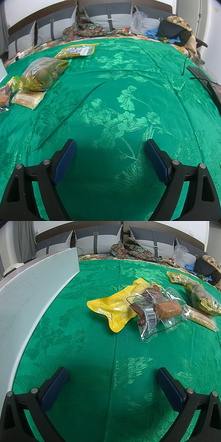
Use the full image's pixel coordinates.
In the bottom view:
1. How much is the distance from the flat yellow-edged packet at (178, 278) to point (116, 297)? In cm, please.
28.1 centimeters
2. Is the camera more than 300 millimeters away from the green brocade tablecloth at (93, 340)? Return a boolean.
false
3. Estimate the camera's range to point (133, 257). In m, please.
0.756 meters
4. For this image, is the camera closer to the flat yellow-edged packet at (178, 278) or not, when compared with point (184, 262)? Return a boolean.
true
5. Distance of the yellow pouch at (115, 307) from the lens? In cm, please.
14.2 centimeters
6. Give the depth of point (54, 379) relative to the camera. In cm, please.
7.7 centimeters
